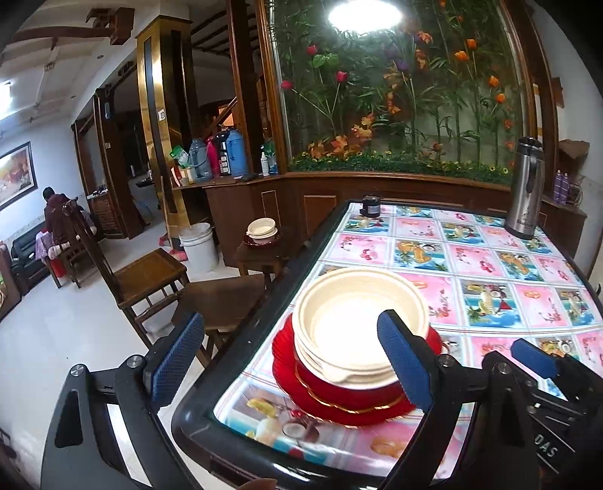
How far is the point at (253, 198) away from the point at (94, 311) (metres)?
1.83 meters
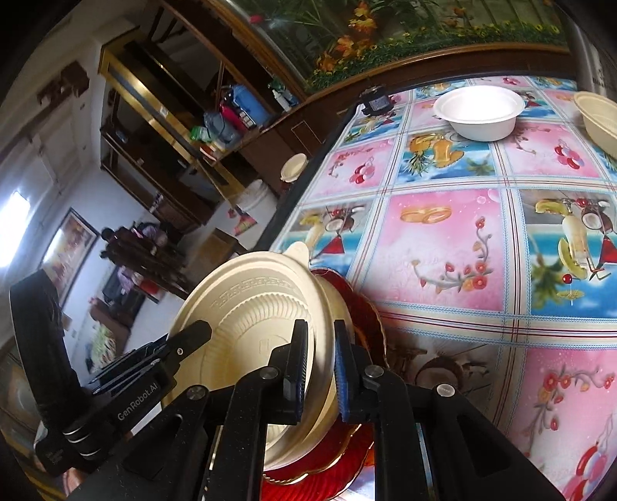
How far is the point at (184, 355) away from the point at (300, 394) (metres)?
0.12 meters
